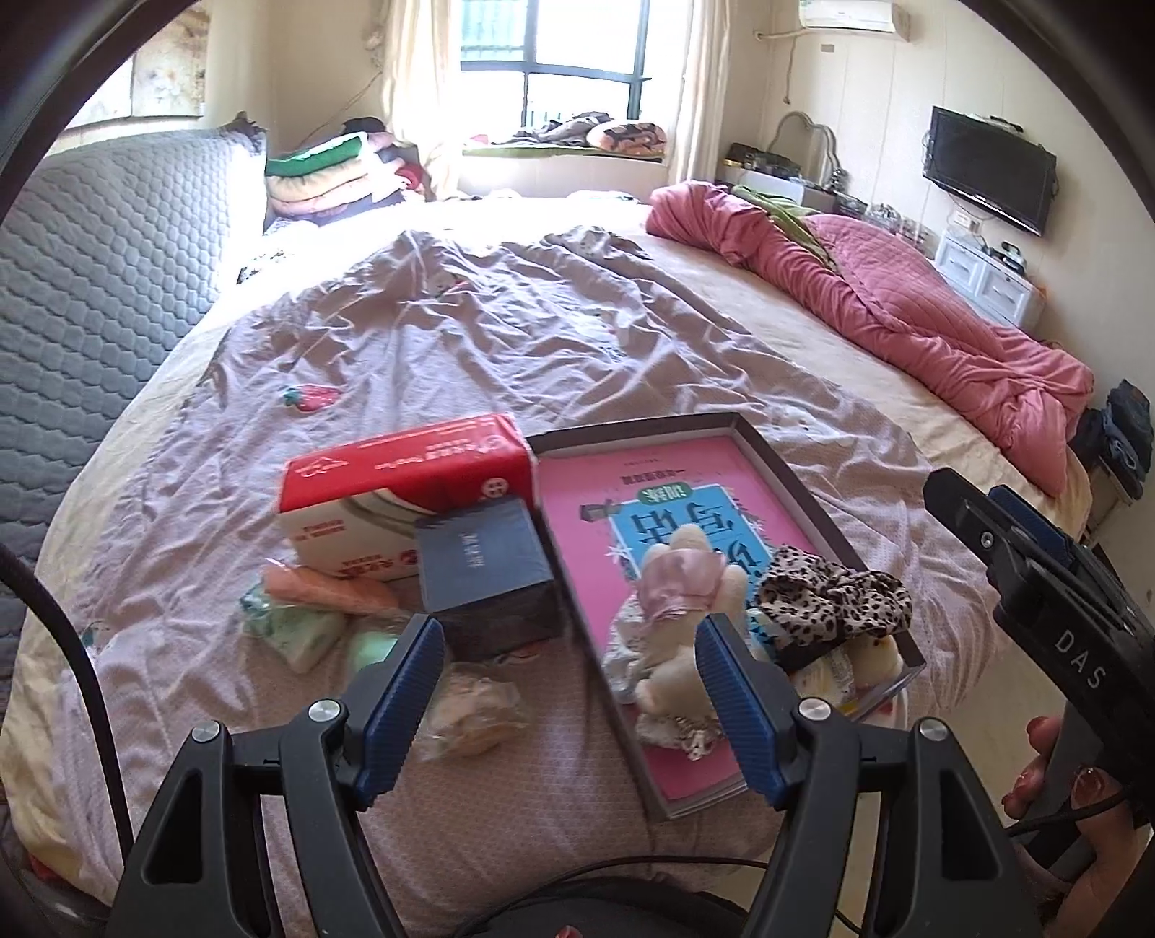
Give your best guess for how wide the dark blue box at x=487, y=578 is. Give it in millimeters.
75mm
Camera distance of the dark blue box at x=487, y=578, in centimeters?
24.5cm
